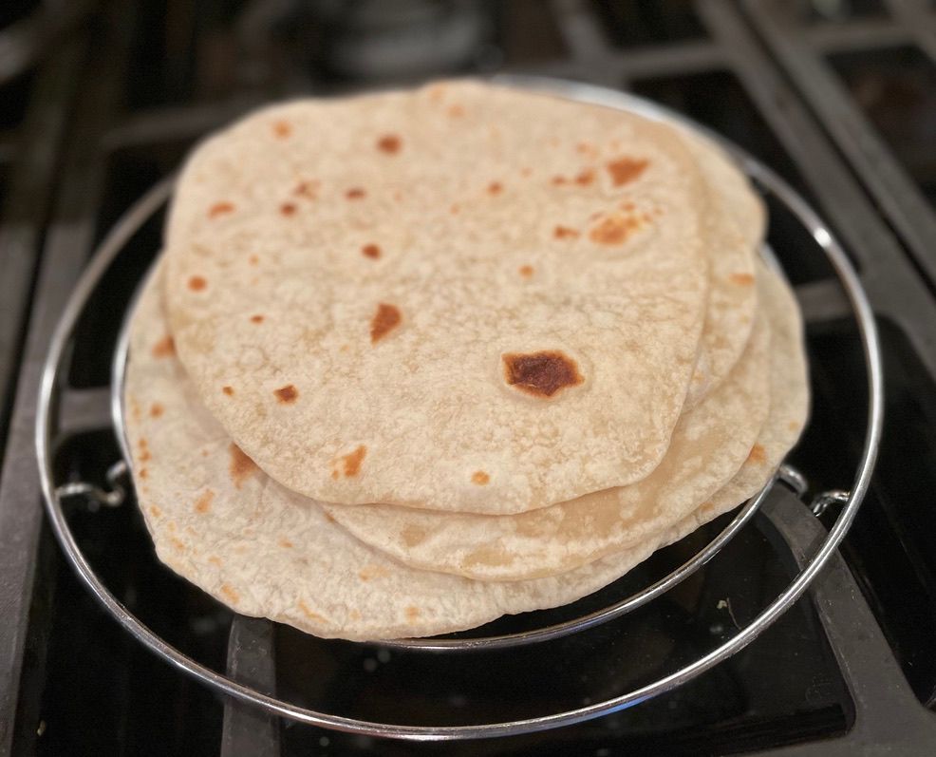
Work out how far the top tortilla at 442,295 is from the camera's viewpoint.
39cm.
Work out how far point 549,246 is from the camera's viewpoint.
41cm.
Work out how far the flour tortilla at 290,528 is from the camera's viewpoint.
36cm.
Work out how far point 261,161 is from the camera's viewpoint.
44cm.
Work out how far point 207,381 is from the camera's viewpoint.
38cm.
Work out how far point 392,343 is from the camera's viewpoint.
38cm.
